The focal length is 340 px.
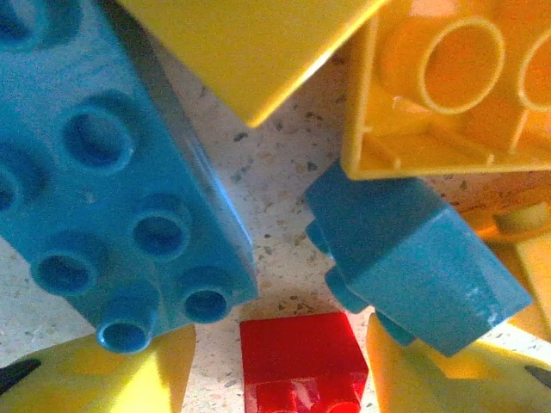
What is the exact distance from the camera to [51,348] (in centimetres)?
6.8

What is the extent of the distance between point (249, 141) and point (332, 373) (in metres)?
0.060

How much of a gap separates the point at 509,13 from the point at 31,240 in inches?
3.07

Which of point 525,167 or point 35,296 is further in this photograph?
point 35,296

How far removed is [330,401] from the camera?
0.081 m

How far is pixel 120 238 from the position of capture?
5.4cm

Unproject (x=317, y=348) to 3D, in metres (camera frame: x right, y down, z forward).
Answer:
(0.011, 0.038, 0.088)

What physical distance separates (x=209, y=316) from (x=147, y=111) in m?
0.037

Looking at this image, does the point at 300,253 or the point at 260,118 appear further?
the point at 300,253

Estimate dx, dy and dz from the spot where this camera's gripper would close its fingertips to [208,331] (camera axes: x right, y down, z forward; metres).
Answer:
(-0.020, 0.002, 0.002)

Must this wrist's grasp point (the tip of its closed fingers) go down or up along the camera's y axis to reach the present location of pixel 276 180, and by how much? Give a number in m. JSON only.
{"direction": "up", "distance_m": 0.040}

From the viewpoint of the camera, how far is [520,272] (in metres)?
0.065

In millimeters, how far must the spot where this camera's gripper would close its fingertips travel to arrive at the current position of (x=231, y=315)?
14

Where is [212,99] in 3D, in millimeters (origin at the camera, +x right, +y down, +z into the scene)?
(-12, -21, 64)

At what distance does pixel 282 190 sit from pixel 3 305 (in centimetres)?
7.3

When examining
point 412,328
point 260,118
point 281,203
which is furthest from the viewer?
point 281,203

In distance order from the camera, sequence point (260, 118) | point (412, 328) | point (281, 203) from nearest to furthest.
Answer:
point (260, 118) < point (412, 328) < point (281, 203)

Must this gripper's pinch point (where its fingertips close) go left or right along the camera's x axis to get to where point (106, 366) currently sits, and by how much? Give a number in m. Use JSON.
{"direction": "left", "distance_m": 0.036}

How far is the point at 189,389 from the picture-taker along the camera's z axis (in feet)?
0.351

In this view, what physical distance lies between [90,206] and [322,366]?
0.217ft

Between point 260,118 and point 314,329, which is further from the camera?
point 314,329

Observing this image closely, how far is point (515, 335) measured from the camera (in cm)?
11.8

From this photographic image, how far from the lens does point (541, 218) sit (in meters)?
0.066

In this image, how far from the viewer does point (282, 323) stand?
95mm

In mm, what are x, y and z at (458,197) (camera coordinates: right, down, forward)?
(46, -2, 84)

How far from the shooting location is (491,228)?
0.073m
